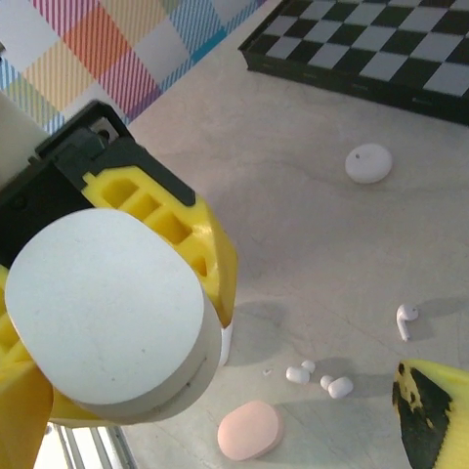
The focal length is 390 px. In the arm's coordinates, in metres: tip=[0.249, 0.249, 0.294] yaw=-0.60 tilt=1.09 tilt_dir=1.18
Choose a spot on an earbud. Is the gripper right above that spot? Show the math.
Earbud: at (406, 313)
Spot straight below the gripper: (222, 380)
Gap right in the picture ≈ 0.066 m
Gap up in the picture ≈ 0.108 m
Picture right, in the arm's axes = (cos(yaw), sin(yaw)) = (cos(-0.60), sin(-0.60)) = (0.825, -0.565)
Picture up, in the arm's axes = (-sin(yaw), cos(yaw)) = (0.565, 0.825)
Move = gap right × picture right + gap up × picture up = 0.066 × (0.825, -0.565) + 0.108 × (0.565, 0.825) = (0.115, 0.052) m
Target = tip + move = (0.249, 0.249) + (0.115, 0.052) = (0.364, 0.301) m
Distance to move = √(0.115² + 0.052²) = 0.126 m
Lined up (within 0.02 m)? 0.126 ≥ 0.02, so no
